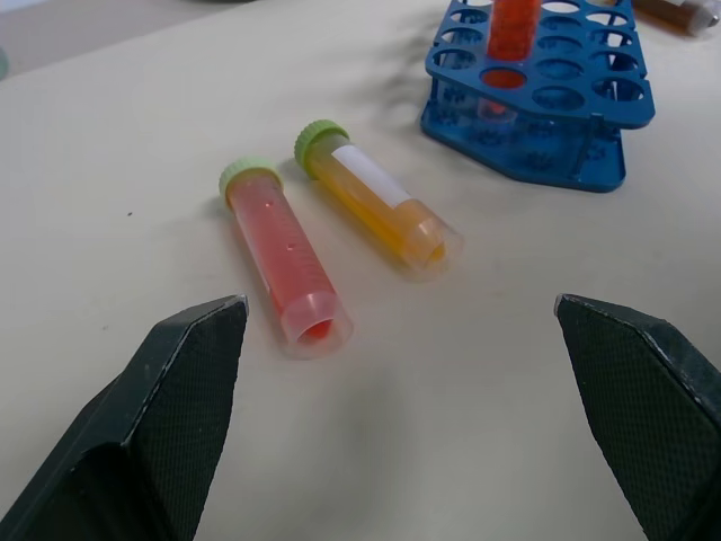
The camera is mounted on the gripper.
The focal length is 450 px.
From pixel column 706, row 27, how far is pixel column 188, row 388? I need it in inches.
Approx. 20.2 inches
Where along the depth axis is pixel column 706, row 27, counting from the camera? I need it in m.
Approx. 0.384 meters
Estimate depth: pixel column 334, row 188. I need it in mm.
Approx. 241 millimeters
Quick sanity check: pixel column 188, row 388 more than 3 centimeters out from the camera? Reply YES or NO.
YES
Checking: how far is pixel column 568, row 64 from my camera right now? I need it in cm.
Approx. 26.5 centimeters
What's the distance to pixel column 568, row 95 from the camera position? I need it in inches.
Approx. 9.6 inches
